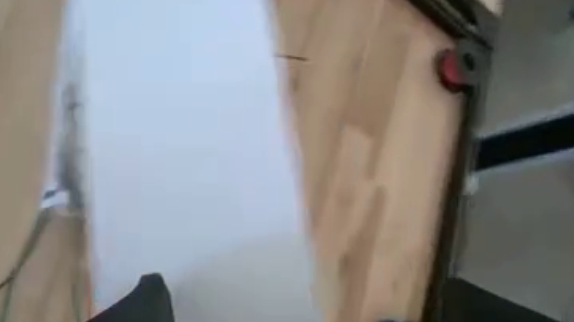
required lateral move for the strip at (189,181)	left
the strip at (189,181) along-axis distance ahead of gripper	2 cm
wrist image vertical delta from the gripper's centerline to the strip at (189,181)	up 2 cm
